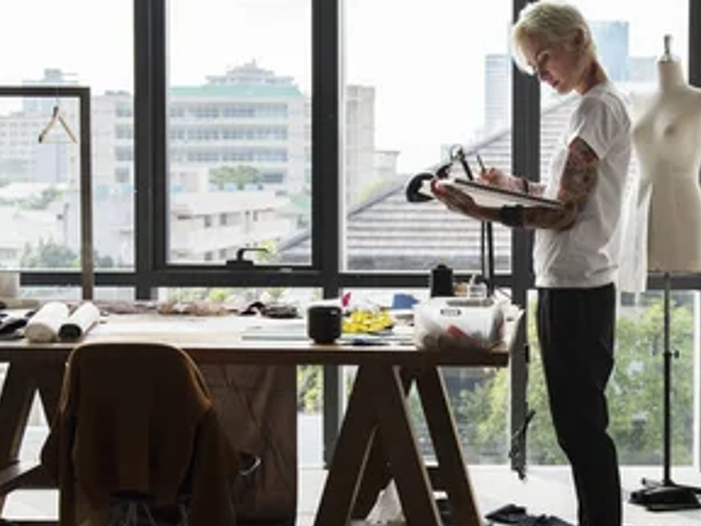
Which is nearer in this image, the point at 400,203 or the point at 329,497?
the point at 329,497

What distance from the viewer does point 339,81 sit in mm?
5547

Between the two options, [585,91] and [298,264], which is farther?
[298,264]

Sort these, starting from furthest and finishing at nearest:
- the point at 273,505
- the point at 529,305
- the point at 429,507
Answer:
the point at 529,305, the point at 273,505, the point at 429,507

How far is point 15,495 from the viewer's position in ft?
17.2

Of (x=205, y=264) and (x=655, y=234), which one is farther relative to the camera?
(x=205, y=264)

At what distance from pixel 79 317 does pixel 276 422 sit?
1.01 metres

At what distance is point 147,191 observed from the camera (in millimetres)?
5632

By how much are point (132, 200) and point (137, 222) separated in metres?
0.10

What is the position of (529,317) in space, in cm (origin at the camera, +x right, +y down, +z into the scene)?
(78, 24, 560)

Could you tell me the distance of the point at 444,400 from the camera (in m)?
4.20

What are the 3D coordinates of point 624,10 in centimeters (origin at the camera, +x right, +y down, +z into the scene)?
(116, -107, 539)

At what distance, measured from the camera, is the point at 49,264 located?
227 inches

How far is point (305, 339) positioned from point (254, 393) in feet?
3.09

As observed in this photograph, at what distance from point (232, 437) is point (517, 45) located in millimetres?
1814

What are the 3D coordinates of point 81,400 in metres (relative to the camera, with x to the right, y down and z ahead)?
(-0.65, 0.34, 3.28)

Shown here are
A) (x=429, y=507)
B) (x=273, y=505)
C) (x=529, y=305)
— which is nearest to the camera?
(x=429, y=507)

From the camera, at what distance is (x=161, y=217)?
224 inches

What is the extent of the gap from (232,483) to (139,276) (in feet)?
8.03

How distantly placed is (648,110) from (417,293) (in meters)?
1.28

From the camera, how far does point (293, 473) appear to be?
4.67 metres

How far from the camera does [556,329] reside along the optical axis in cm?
351

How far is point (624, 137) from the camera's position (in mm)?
3502
